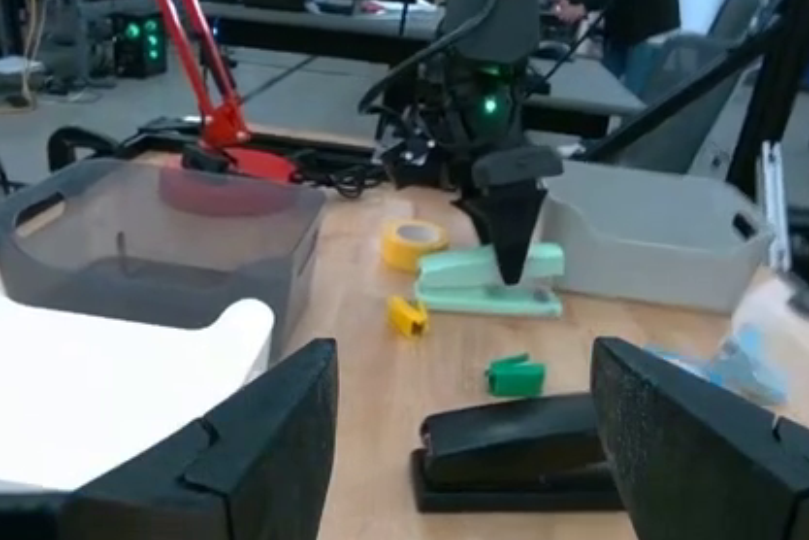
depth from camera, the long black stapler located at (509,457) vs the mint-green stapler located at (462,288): closer
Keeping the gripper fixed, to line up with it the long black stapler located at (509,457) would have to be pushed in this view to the left.
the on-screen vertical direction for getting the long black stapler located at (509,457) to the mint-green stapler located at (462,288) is up
